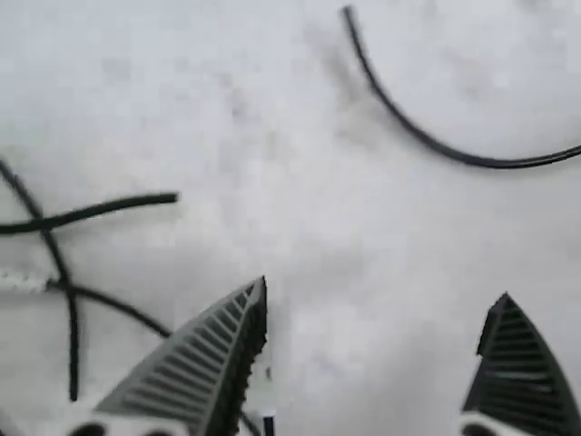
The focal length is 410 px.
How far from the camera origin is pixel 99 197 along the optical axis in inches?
6.76

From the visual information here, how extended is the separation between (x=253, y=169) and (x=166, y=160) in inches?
1.39

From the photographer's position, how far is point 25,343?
0.641ft

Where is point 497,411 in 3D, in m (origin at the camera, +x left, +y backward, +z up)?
(-0.040, -0.079, -0.037)

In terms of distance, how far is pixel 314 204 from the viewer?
16.5 cm

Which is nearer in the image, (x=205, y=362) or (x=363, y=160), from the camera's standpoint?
(x=205, y=362)

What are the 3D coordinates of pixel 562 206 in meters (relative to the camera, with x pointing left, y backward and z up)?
(-0.103, -0.156, 0.005)

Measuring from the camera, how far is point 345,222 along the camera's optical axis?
0.543 feet

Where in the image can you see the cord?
[413, 131]

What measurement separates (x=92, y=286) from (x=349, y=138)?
0.425 ft

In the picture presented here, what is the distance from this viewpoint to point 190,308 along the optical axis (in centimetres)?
18.2

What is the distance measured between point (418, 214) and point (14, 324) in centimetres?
19.0

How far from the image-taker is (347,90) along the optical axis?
0.498 feet

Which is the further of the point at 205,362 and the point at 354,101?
the point at 354,101

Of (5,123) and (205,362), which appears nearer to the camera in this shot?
(205,362)

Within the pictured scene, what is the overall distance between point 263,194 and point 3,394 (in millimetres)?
171

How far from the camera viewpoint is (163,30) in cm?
15.1

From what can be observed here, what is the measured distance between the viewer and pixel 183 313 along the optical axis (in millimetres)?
183
